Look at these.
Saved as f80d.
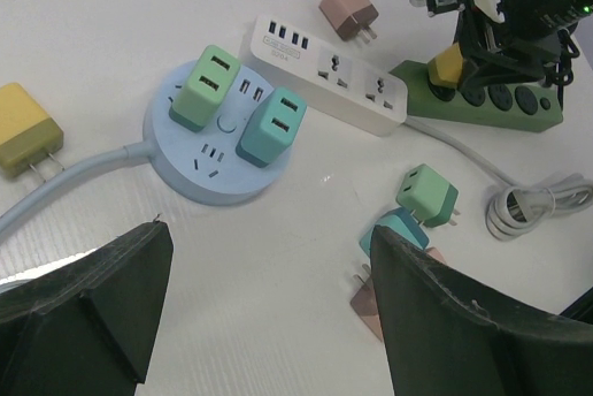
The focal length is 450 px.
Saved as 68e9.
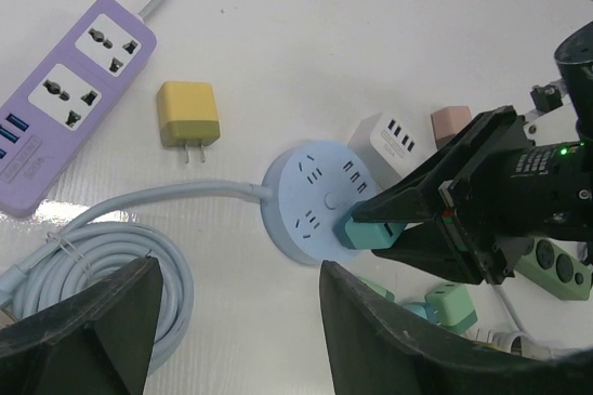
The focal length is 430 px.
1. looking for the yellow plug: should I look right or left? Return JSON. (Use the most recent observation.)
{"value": "left"}
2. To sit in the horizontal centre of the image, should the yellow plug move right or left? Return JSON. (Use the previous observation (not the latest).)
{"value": "right"}
